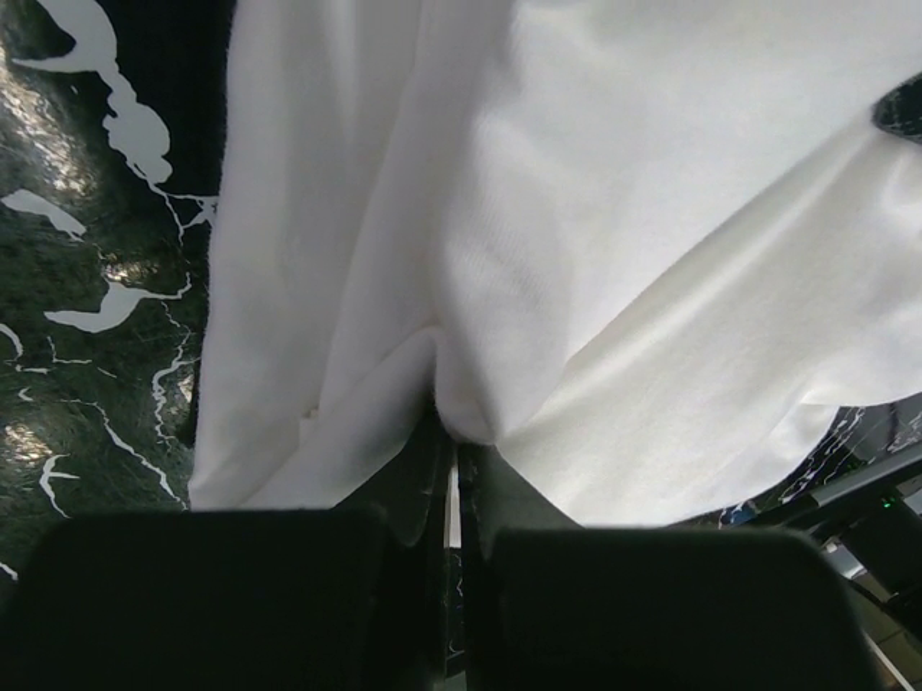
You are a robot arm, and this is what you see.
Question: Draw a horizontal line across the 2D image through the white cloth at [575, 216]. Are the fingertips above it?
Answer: no

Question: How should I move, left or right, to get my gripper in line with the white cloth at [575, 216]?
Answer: right

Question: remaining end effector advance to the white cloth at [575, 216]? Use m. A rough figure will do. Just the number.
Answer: 0.01

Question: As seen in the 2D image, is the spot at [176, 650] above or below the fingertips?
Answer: below

